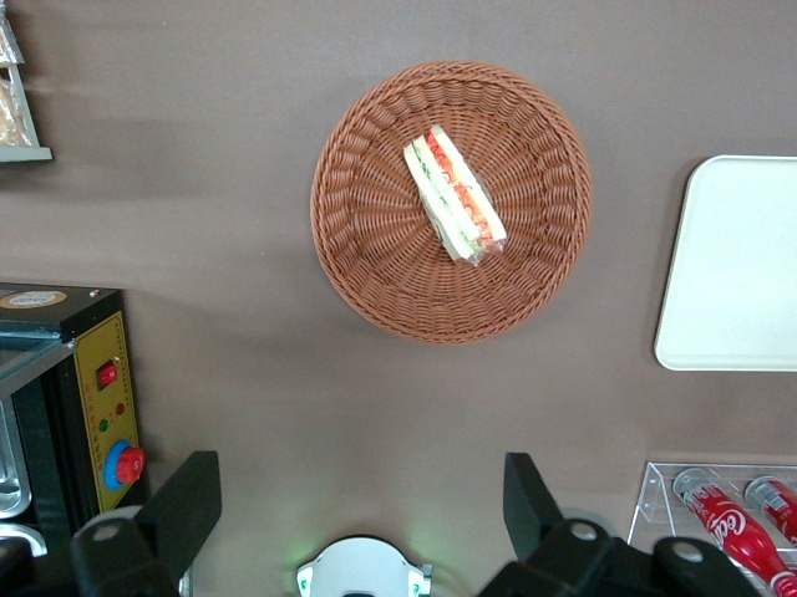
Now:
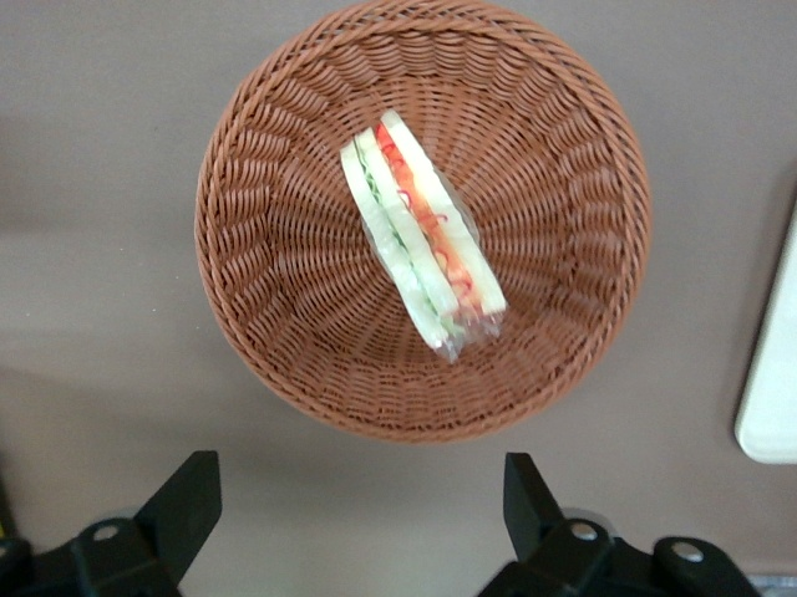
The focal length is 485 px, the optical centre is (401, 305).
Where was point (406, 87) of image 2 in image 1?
[444, 111]
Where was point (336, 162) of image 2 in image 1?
[398, 156]
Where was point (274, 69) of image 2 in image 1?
[371, 98]
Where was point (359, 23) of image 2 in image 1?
[423, 74]
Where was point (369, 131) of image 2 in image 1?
[421, 137]
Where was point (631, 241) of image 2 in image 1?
[580, 210]
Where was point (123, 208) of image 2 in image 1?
[252, 182]
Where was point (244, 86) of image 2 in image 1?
[353, 107]
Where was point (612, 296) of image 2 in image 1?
[569, 245]
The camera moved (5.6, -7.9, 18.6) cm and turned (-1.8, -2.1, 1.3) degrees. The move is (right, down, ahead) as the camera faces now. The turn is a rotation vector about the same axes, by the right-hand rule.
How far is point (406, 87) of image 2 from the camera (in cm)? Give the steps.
In image 1: (444, 111)
Lens distortion: small
Without the rotation = (444, 111) rotated by (1.8, 2.1, -1.3) degrees = (458, 91)
Disparity in x = 458 - 406 = 52 px
Pixels from centre = 458 - 401 = 57 px
Depth = (focal length · move right - pixels from centre · move ahead) / disparity = (485 · 5.6 - 57 · 18.6) / 52 = (2716 - 1060.2) / 52 = 1655.8 / 52 = 31.8 cm
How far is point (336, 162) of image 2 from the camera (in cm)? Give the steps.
In image 1: (398, 156)
Lens distortion: small
Without the rotation = (398, 156) rotated by (1.8, 2.1, -1.3) degrees = (412, 139)
Disparity in x = 412 - 336 = 76 px
Pixels from centre = 412 - 401 = 11 px
Depth = (focal length · move right - pixels from centre · move ahead) / disparity = (485 · 5.6 - 11 · 18.6) / 76 = (2716 - 204.6) / 76 = 2511.4 / 76 = 33.0 cm
